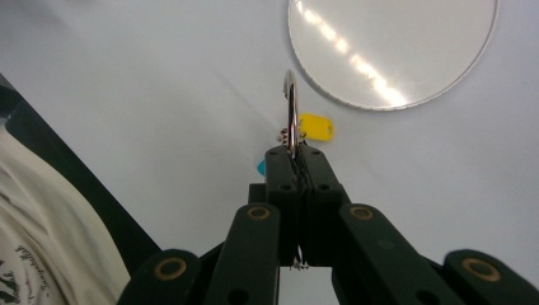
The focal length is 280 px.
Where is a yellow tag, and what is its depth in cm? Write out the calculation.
Position in the image: (315, 123)
Opposite edges: (313, 139), (318, 116)
Size in pixels = √((318 − 313)² + (139 − 116)²) = 24 px
Physical size ≈ 2.3 cm
Distance = focal length × physical size ÷ size in pixels = 280 × 2.3 ÷ 24 = 26.8 cm
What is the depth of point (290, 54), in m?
0.261
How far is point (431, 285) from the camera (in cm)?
4.9
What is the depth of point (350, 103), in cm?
24.4
